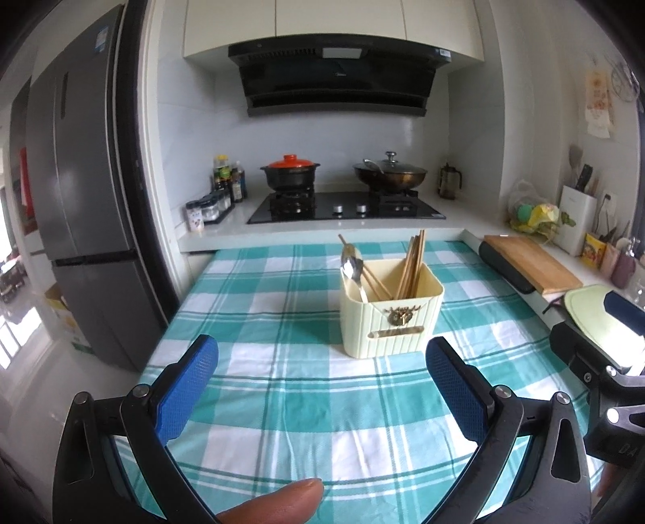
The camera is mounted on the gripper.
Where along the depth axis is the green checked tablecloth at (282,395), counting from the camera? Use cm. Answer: I'd estimate 34.7 cm.
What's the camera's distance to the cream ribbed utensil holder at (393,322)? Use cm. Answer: Close to 36.7 cm.
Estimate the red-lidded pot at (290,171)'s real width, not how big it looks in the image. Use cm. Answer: I'd estimate 20.1 cm.
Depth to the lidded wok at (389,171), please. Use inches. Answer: Estimated at 34.0 in.
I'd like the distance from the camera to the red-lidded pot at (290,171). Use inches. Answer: Depth: 36.0 in.
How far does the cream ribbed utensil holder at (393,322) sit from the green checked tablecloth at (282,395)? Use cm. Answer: Around 20.7 cm, point to point.
